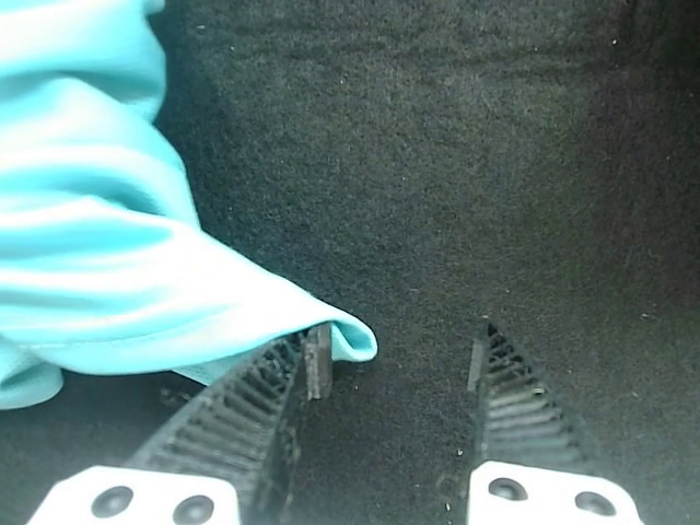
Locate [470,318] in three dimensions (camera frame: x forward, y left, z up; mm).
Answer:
(165, -42, -21)

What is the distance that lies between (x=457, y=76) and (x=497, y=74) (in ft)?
0.043

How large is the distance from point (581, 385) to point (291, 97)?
0.445 ft

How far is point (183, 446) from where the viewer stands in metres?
0.086

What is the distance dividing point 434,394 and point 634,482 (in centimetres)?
7.2

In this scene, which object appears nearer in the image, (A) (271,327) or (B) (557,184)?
(A) (271,327)

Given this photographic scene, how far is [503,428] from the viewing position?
9.2 cm

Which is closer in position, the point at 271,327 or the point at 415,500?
the point at 271,327

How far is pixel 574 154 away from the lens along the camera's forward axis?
16.6cm

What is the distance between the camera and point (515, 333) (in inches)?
6.50

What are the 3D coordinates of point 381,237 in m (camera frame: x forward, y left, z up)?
(0.166, -0.012, 0.006)

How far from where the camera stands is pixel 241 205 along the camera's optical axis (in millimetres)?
167

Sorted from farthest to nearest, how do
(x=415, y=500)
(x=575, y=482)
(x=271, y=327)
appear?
1. (x=415, y=500)
2. (x=271, y=327)
3. (x=575, y=482)

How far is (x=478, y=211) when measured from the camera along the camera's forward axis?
0.166 m

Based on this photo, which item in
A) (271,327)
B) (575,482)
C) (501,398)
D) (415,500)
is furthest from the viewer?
(415,500)

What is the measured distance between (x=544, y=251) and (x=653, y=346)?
0.157ft

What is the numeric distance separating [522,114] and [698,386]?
0.108 m

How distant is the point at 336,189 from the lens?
0.166 meters

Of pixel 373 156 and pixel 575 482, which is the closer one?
pixel 575 482

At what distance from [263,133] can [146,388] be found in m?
0.093

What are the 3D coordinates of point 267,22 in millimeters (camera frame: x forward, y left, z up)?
(168, 26, 78)

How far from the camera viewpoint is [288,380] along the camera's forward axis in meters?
0.106

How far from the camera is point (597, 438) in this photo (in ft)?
0.542
